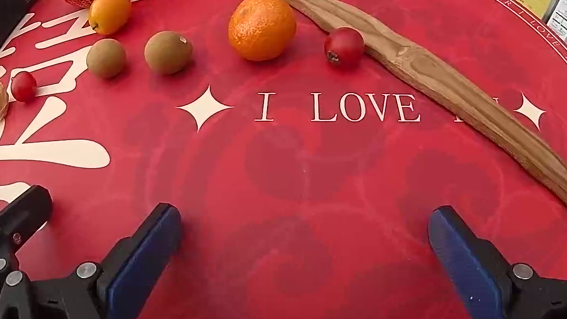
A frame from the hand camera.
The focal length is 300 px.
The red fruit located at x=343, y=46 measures 0.8 in across.
